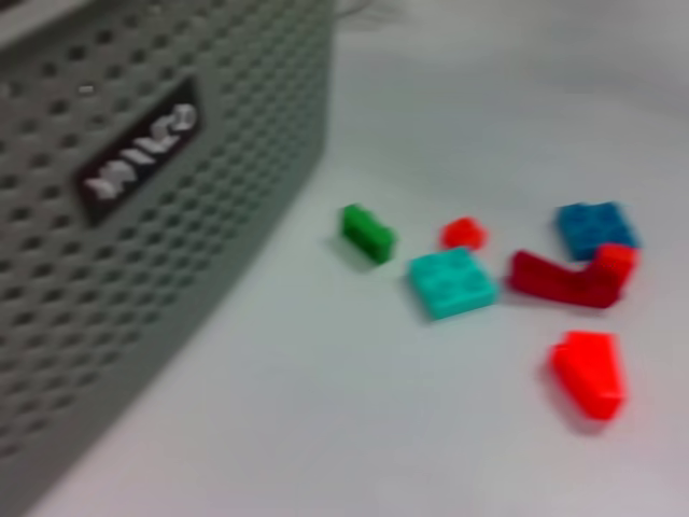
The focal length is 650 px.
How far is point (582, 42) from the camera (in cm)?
48.7
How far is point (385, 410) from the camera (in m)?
0.26
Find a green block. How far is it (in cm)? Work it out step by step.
Location: (362, 231)
Endpoints: (342, 211), (392, 254)
Size in pixels = √((392 − 342)² + (254 − 211)²) = 66 px
Real size ≈ 3.3 cm
Distance = focal length × real size ÷ size in pixels = 650 × 3.3 ÷ 66 = 32.5 cm
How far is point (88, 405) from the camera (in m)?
0.23
